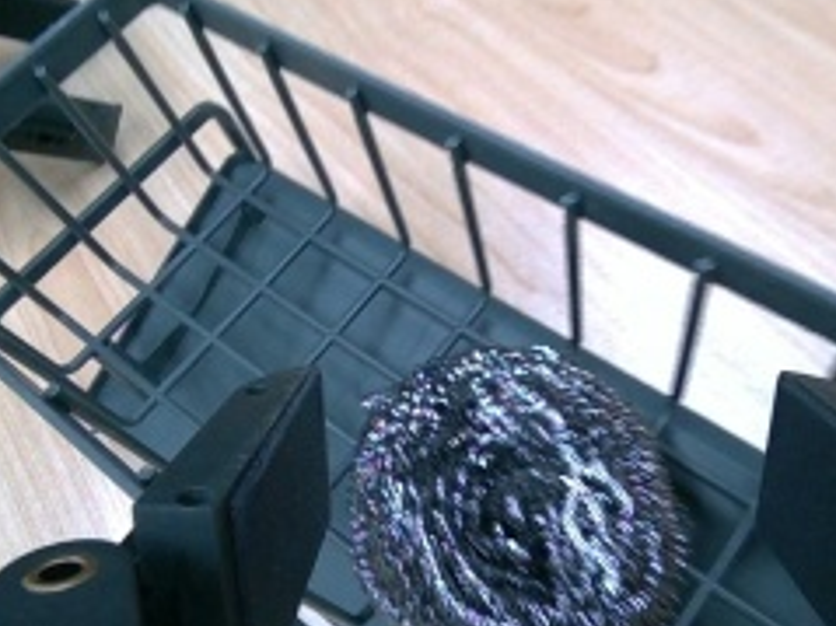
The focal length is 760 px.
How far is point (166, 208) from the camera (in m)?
0.287
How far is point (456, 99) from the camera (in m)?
0.288
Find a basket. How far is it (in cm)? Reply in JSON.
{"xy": [299, 222], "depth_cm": 22.1}
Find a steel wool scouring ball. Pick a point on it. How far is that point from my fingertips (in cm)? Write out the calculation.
Where the fingertips would meet: pixel (545, 442), depth ~ 11.2 cm
Steel wool scouring ball: pixel (519, 540), depth ~ 12.2 cm
Forward = object depth - fingertip depth = 12.2 - 11.2 = 1.0 cm
Right of the fingertips ~ -0.3 cm
Down from the fingertips ~ 1.6 cm
Total distance = sqrt(forward**2 + right**2 + down**2) = sqrt(1.0**2 + (-0.3)**2 + 1.6**2) = 1.9 cm
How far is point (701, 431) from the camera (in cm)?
18.0
